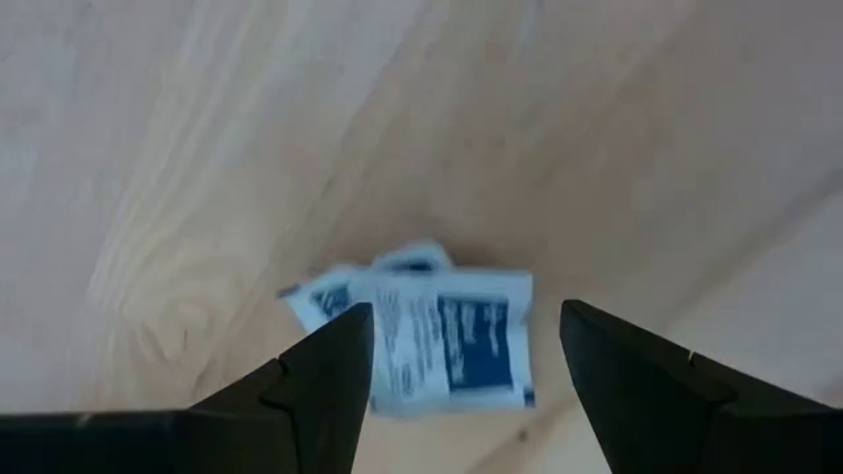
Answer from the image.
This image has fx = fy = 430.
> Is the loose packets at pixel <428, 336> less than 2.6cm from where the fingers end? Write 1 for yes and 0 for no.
1
